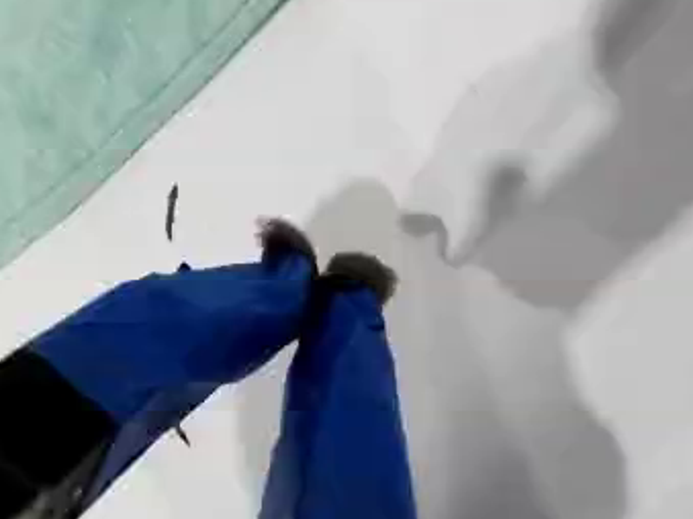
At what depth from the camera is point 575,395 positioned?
176mm

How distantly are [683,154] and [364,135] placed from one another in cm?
5.8

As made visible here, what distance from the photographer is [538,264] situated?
7.02 inches

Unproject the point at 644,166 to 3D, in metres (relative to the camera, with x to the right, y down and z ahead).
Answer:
(0.049, -0.015, 0.169)

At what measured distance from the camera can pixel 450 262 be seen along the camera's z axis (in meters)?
0.187

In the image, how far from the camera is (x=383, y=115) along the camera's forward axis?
192 millimetres

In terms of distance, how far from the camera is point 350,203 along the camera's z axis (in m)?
0.197

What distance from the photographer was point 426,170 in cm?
18.8

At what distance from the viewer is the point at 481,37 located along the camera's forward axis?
7.16 inches

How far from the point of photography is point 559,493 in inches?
7.02

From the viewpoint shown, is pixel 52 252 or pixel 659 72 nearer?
pixel 659 72

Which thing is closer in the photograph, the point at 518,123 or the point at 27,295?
the point at 518,123

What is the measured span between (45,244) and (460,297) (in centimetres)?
10.7

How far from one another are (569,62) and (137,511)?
0.137 meters

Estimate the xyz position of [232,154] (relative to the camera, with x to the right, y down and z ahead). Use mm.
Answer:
(-24, -22, 210)

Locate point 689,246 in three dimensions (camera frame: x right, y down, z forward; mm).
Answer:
(55, -2, 166)

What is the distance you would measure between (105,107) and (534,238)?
0.103 meters

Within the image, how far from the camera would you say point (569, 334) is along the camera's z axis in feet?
0.578

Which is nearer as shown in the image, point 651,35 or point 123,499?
point 651,35

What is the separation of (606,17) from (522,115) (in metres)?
0.020

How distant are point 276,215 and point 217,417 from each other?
0.154 feet
